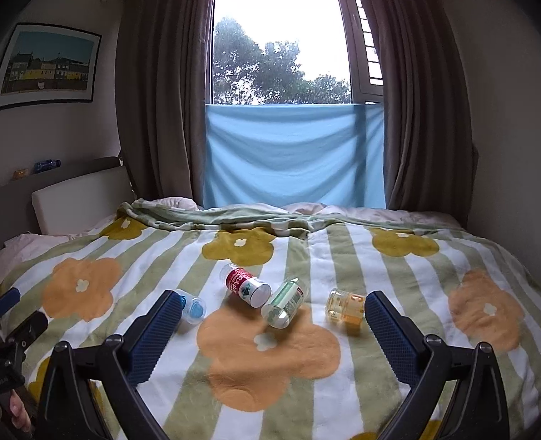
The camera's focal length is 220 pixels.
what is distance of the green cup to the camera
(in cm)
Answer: 39.4
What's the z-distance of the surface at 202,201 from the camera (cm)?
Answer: 124.3
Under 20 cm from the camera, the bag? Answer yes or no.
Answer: not in this picture
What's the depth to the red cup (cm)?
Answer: 45.9
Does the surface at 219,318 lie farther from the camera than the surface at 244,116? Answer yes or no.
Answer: no
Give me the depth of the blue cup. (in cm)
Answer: 39.9
